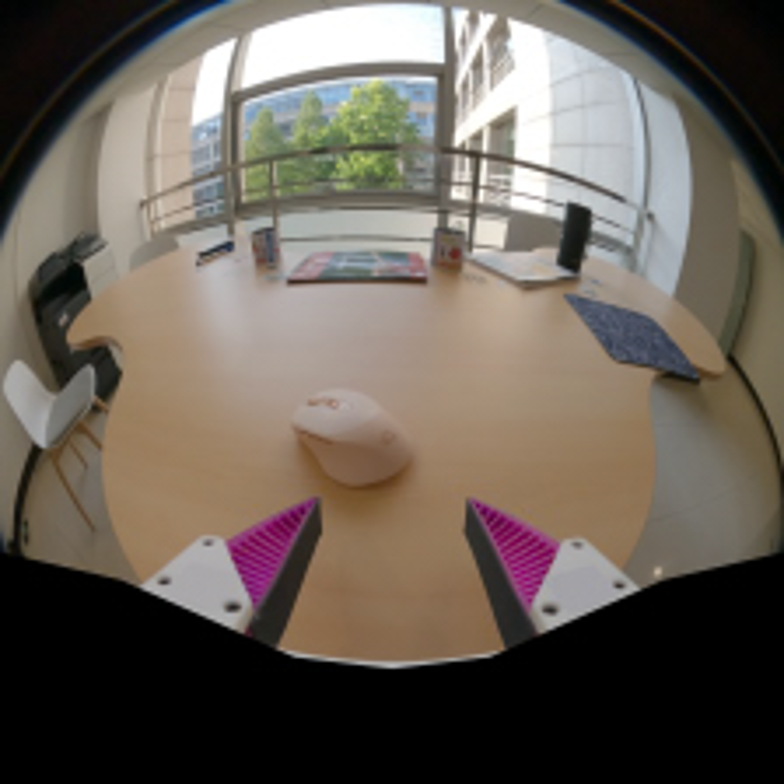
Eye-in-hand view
Operator: Quick one: the mouse at x=355, y=442 narrower than 0.1 meters?
A: No
B: Yes
Robot: B
Operator: If someone slid the small can at x=446, y=243 over to the mouse at x=355, y=442, would it travel up or down in the frame?
A: up
B: down
Robot: B
Operator: If someone dragged the small can at x=446, y=243 to the mouse at x=355, y=442, would that drag bring the object closer to the camera or farther from it?
A: farther
B: closer
Robot: B
